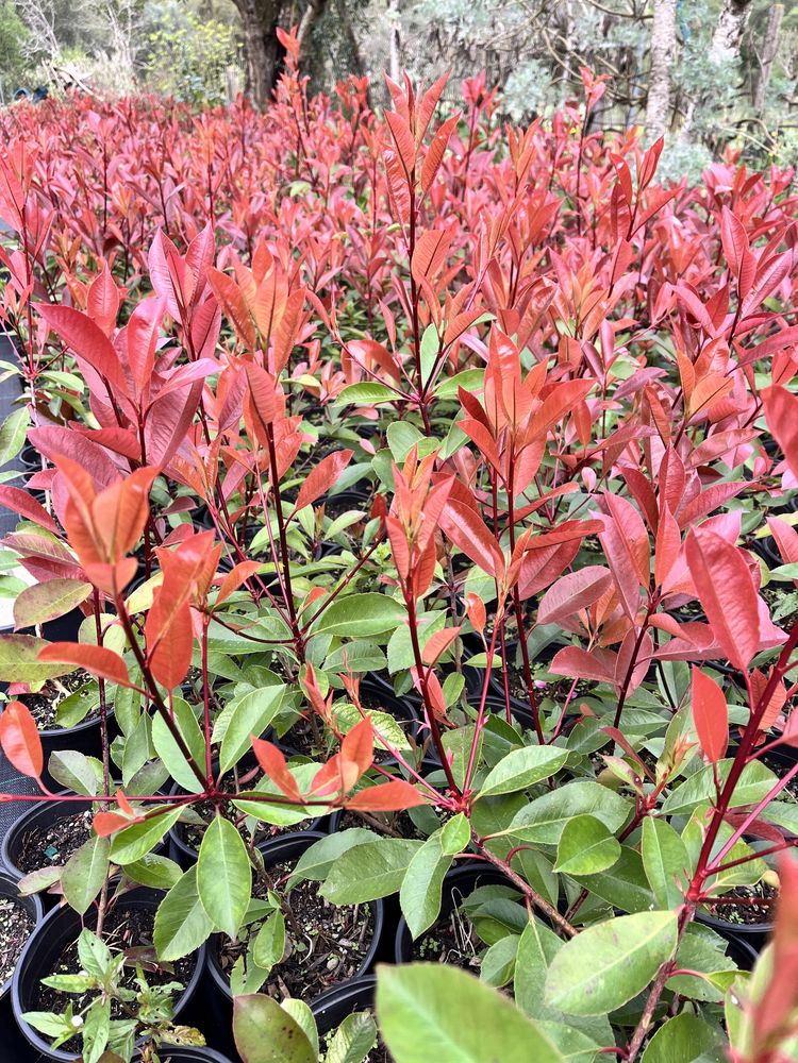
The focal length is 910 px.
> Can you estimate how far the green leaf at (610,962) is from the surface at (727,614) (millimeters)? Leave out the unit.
178
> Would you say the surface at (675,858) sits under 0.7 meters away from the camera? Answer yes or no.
yes
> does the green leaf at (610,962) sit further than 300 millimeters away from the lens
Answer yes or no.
yes
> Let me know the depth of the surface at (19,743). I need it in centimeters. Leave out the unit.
52.1
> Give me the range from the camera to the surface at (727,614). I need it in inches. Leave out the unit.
17.1
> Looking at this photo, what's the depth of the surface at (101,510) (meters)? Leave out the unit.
0.354
